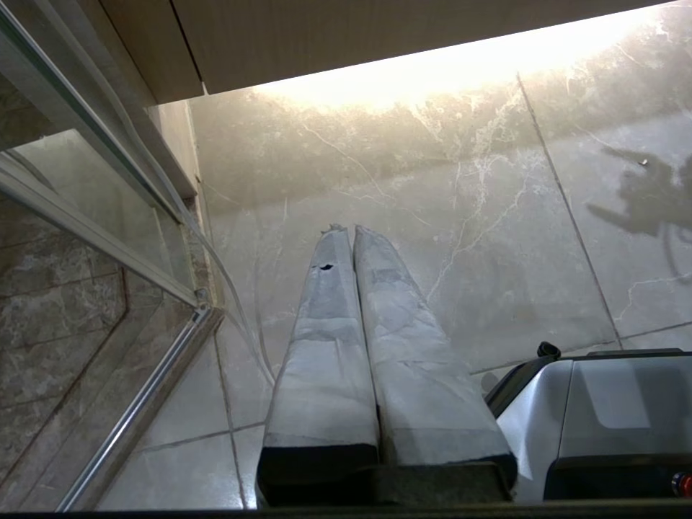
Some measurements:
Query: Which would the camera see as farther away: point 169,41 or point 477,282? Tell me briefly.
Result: Point 477,282, I'd say.
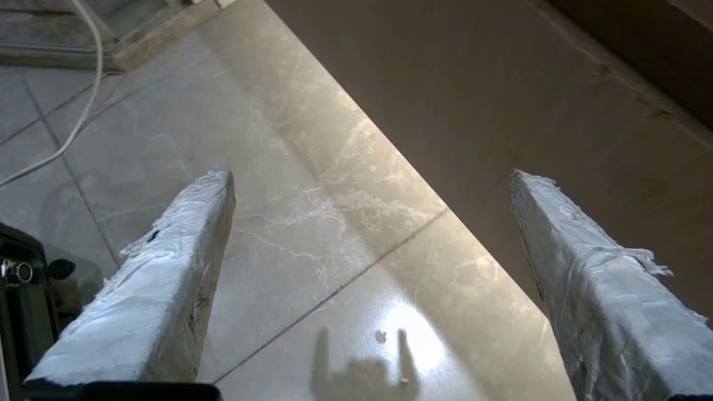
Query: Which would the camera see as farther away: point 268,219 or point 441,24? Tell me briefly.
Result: Point 268,219, I'd say.
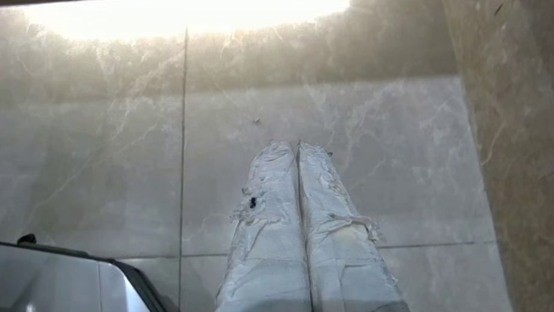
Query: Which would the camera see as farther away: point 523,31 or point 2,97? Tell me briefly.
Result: Point 2,97, I'd say.
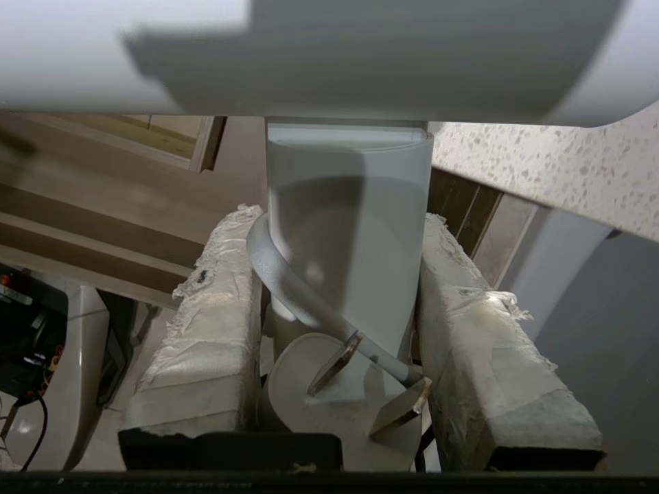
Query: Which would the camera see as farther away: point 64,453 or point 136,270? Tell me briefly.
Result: Point 64,453, I'd say.
